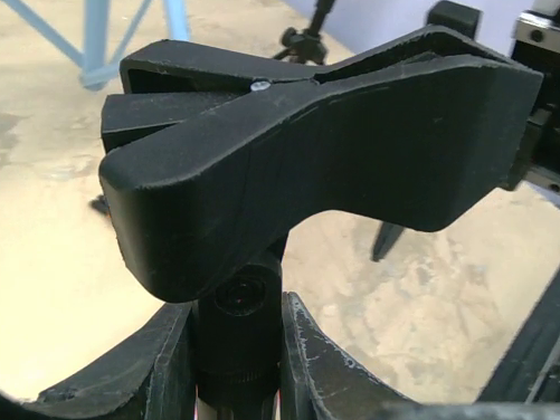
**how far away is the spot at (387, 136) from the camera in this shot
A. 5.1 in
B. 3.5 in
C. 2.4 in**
B

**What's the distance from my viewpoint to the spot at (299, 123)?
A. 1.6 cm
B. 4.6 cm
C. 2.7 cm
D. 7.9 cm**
D

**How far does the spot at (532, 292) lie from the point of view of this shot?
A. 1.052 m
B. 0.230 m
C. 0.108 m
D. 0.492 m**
D

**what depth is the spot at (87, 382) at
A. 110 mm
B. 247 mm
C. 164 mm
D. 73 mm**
D

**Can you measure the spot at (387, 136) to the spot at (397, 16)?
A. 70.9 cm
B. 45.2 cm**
A

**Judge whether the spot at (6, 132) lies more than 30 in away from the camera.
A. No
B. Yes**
A

